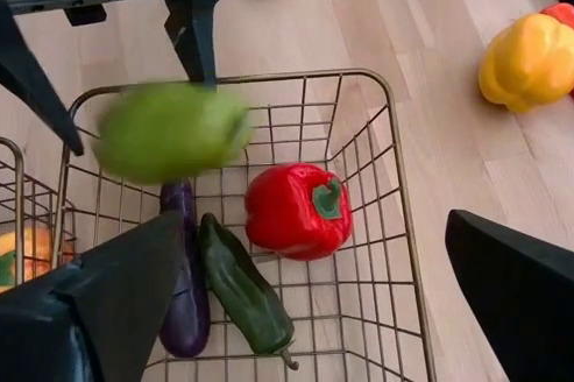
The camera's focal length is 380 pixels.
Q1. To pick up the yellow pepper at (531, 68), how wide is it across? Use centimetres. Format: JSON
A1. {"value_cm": 8}

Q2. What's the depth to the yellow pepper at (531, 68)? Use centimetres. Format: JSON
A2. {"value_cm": 32}

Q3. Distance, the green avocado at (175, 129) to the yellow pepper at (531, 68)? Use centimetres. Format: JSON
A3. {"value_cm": 30}

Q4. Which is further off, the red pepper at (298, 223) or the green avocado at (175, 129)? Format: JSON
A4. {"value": "red pepper"}

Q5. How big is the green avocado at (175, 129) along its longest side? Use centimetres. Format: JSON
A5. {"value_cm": 8}

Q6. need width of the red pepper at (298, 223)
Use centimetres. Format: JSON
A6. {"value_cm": 8}

